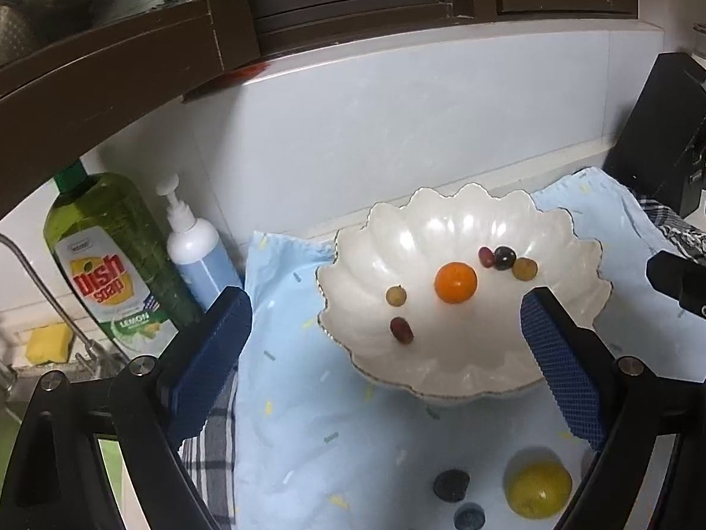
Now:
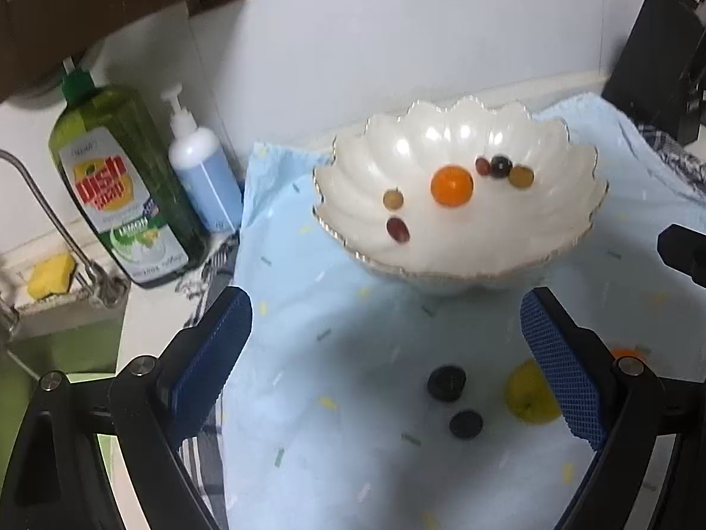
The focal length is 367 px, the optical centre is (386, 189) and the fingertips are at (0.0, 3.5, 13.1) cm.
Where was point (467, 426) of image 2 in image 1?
[470, 521]
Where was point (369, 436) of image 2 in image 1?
out of view
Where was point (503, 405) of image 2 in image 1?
[505, 504]
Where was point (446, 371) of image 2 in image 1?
[451, 475]
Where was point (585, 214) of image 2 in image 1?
[590, 315]
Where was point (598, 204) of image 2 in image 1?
[602, 306]
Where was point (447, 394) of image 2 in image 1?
[451, 495]
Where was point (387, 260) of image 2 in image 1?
[391, 362]
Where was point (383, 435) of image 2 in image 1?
[391, 529]
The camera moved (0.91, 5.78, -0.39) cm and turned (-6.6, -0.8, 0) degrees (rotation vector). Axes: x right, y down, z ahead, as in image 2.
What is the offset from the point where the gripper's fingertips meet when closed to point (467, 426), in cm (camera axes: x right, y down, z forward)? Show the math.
In image 1: (470, 521)
Lens distortion: too large to triangulate
Depth by eye: about 20.4 cm
Right of the camera: about 5.4 cm
Down from the camera: about 15.7 cm
Offset = (right, down, depth) - fingertips = (5.4, 15.7, 20.4) - (0.0, 3.5, 13.1) = (5.4, 12.2, 7.3) cm
Between the fingers? no
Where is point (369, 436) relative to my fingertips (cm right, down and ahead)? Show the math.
In image 1: out of view, so can't triangulate
Depth by eye: about 21.4 cm
Right of the camera: about -1.2 cm
Down from the camera: about 17.2 cm
Offset = (right, down, depth) - fingertips = (-1.2, 17.2, 21.4) - (0.0, 3.5, 13.1) = (-1.2, 13.7, 8.3) cm
Between the fingers? no
